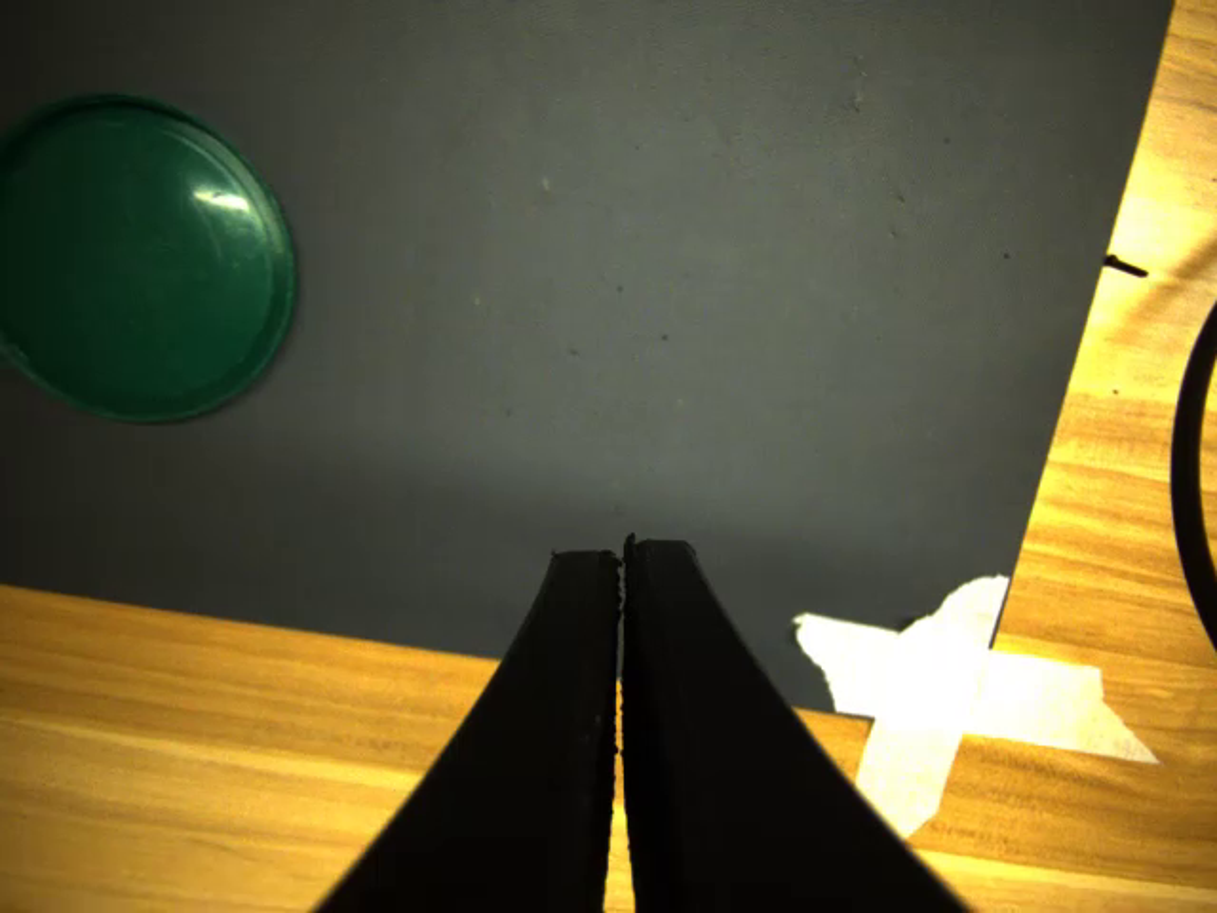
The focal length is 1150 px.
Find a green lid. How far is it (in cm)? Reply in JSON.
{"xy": [137, 259], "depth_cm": 31.0}
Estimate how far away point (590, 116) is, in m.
0.319
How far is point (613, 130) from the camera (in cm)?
32.0
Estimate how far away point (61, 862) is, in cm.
35.1
